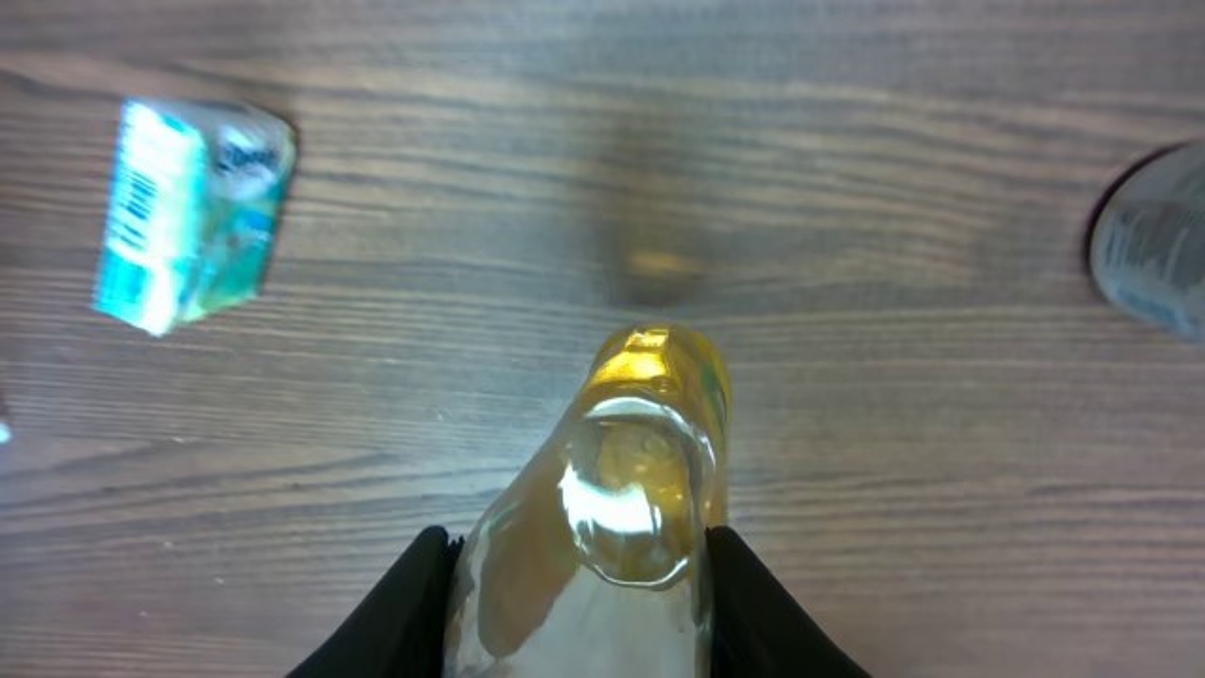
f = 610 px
Operator: What's the overall length of the small teal packet located at (202, 168) (centimeters)? No need to be exact. Number only.
Robot: 7
